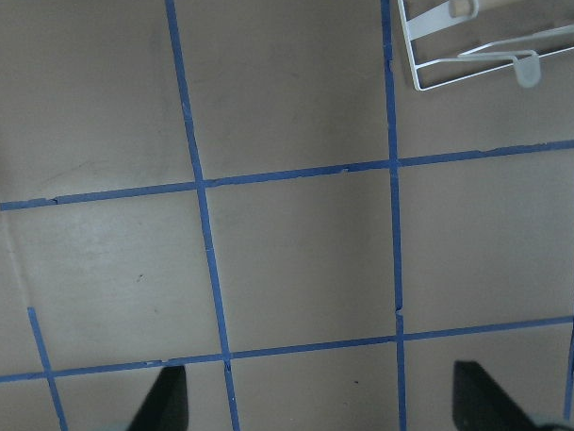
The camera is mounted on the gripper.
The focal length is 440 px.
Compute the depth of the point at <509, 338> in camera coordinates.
around 599 mm
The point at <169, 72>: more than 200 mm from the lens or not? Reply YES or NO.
YES
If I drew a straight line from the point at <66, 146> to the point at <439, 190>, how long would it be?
around 456 mm
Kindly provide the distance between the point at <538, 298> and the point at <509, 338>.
around 67 mm
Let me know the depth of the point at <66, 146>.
around 521 mm
